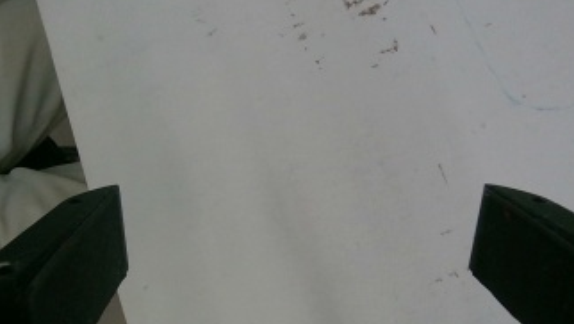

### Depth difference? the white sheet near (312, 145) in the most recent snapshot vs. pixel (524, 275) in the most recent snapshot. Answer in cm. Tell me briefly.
19.6 cm, approximately.

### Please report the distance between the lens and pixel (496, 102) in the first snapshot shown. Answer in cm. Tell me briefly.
Depth: 28.4 cm.

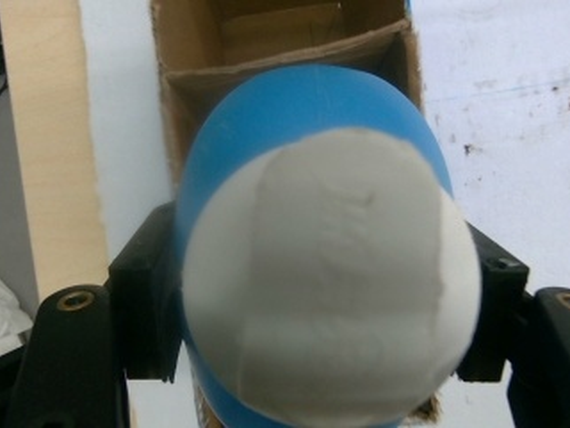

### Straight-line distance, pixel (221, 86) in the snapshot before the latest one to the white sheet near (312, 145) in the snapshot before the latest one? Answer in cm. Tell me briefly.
8.0 cm or so.

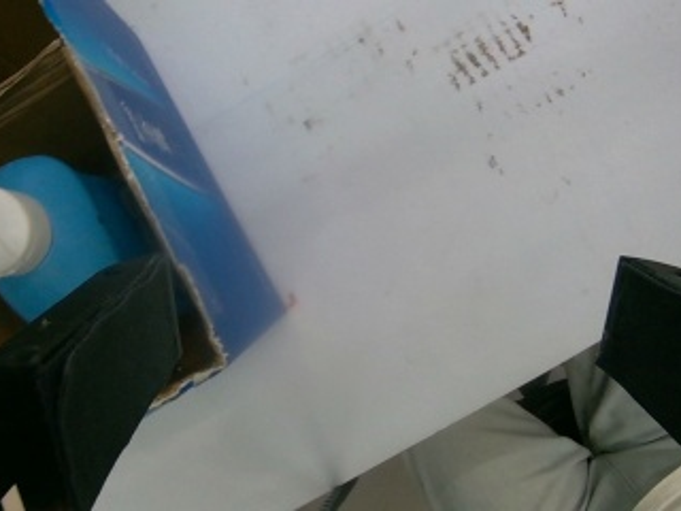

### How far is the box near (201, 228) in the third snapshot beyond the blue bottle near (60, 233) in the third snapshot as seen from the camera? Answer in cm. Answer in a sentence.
Depth difference is 6.2 cm.

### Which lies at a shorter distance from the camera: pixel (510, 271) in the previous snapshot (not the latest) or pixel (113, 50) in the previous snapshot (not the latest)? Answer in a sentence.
The nearer one is pixel (510, 271) in the previous snapshot (not the latest).

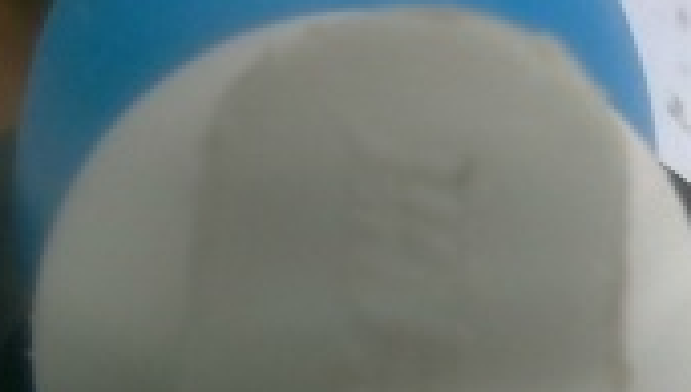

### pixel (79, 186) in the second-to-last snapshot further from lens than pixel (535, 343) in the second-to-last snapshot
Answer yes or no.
No.

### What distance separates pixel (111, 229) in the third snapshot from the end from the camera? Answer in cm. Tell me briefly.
33.6 cm from the camera.

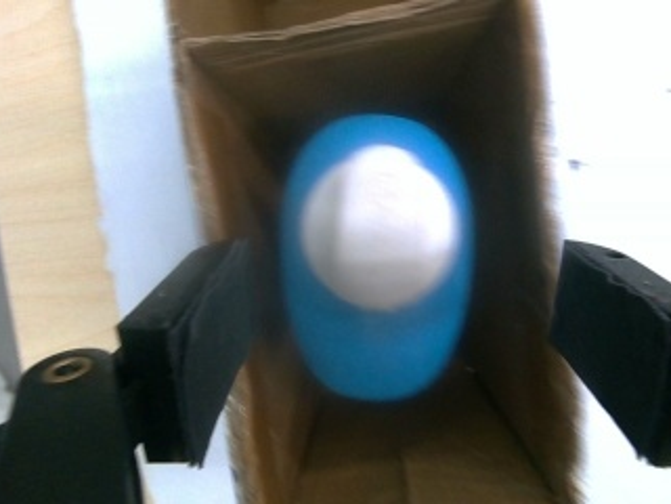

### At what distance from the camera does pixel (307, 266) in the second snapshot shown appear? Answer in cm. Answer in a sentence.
It's 5.6 cm away.

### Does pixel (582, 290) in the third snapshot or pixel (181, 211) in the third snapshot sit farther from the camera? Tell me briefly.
pixel (582, 290) in the third snapshot

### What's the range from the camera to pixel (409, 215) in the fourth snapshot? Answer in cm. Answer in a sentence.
It's about 5.7 cm away.

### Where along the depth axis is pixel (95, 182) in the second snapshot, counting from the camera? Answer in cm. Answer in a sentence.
I'd estimate 33.9 cm.

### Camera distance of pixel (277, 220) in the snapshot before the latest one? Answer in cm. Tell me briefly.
Close to 5.6 cm.

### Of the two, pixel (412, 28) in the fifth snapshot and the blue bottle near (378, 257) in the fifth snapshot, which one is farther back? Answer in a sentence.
Pixel (412, 28) in the fifth snapshot, it's more distant.

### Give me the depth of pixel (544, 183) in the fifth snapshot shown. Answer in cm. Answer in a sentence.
Pixel (544, 183) in the fifth snapshot shown sits about 12.2 cm away.

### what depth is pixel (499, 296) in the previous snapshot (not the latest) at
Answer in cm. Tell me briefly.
About 5.8 cm from the camera.

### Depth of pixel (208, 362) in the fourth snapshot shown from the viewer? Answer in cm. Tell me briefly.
5.6 cm, roughly.

